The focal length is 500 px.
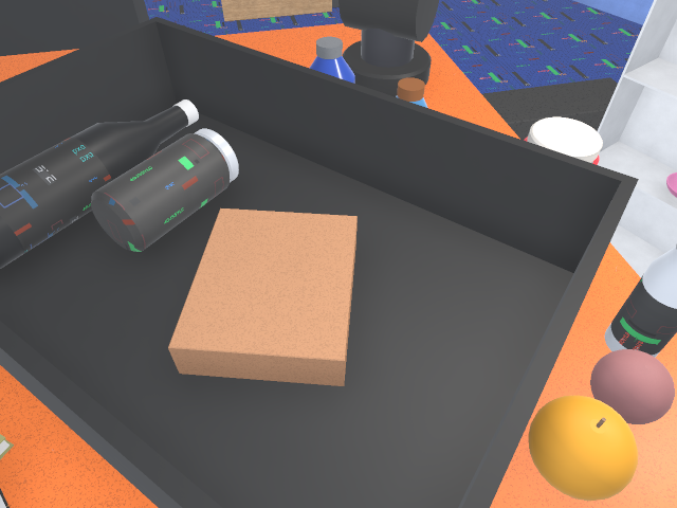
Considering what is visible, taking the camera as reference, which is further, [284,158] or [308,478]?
[284,158]

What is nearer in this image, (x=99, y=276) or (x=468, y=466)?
(x=468, y=466)

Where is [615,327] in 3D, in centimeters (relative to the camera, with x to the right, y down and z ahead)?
(24.1, 6.4, 43.6)

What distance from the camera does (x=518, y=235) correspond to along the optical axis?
516 mm

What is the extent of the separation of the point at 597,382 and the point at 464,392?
3.95 inches

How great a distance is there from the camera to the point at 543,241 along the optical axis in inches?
19.82

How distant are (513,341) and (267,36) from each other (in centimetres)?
70.9

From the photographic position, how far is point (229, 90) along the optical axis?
645 millimetres

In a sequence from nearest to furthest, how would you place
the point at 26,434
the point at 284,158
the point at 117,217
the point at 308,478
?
the point at 308,478
the point at 26,434
the point at 117,217
the point at 284,158

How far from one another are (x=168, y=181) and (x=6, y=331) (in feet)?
0.75

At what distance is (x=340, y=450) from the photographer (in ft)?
1.25

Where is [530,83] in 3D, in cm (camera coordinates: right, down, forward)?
(96.9, -86.2, 252.4)

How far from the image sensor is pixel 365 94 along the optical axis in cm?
52.1

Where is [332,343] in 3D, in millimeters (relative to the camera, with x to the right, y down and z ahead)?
(-5, 71, 398)

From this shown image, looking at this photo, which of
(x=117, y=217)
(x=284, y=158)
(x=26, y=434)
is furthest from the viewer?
(x=284, y=158)

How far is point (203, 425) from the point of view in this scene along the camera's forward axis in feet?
1.29

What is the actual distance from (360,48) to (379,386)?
57.0 cm

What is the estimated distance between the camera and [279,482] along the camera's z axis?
1.196 feet

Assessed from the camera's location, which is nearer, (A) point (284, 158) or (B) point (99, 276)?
(B) point (99, 276)

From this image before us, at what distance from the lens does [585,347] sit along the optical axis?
0.45 m

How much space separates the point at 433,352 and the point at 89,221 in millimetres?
398

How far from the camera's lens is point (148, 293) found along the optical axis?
486mm

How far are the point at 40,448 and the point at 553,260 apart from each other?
48.7cm
